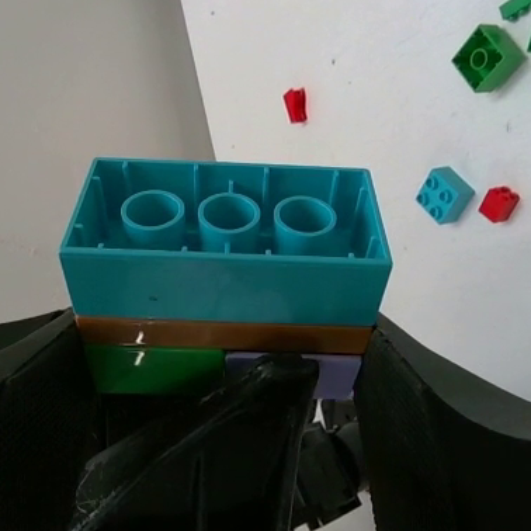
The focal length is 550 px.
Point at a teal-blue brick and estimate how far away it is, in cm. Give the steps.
Pixel: (444, 195)
Opposite edges: (427, 178), (461, 212)
Span in pixels = sqrt((461 - 427)^2 + (212 - 178)^2) = 48 px
True span: about 3.6 cm
Distance = focal length * true span / span in pixels = 550 * 3.6 / 48 = 41.2 cm
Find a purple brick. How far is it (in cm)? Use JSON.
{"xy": [339, 370], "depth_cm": 12.7}
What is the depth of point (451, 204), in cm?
41.5
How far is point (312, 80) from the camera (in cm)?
56.1
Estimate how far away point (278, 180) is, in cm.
12.6
